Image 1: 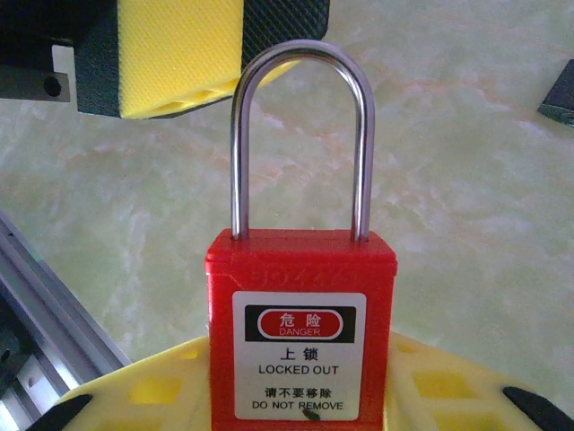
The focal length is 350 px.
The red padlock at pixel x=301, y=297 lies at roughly 2.7 inches from the camera.
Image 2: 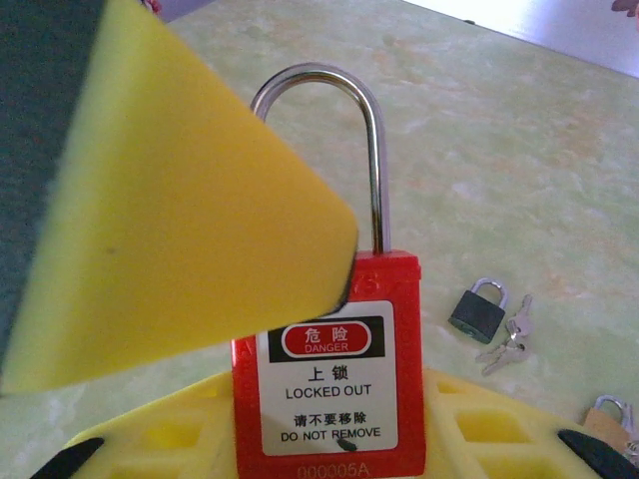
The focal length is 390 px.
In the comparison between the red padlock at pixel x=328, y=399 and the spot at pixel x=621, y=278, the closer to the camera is the red padlock at pixel x=328, y=399.
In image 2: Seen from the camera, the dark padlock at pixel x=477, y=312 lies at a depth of 11.1 inches.
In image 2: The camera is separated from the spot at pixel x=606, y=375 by 10.5 inches.
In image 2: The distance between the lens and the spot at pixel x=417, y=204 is 14.1 inches.
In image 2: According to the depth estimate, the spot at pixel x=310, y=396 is 2.9 inches from the camera.
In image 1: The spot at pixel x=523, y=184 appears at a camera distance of 7.2 inches.
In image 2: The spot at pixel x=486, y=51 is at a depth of 20.1 inches.
